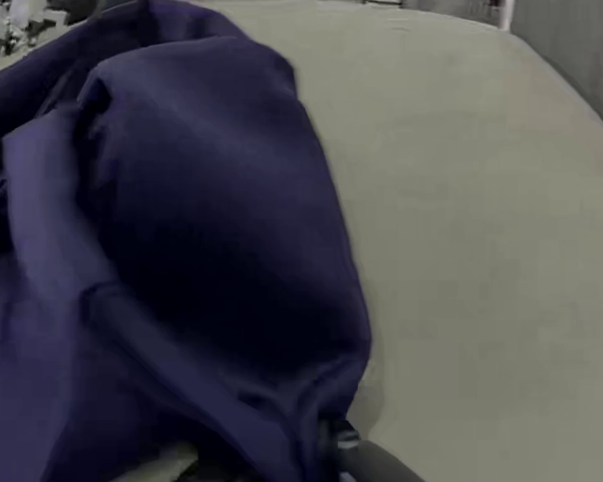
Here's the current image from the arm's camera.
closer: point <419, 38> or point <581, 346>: point <581, 346>
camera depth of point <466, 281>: 16.0 cm
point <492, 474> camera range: 10.0 cm
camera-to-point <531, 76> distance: 40.9 cm
